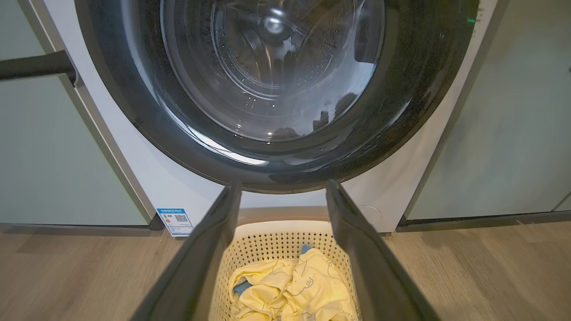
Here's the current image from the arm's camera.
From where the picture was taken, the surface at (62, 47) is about 0.306 m away.
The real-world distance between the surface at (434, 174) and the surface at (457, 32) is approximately 0.293 m.
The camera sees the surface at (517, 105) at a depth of 0.346 m.
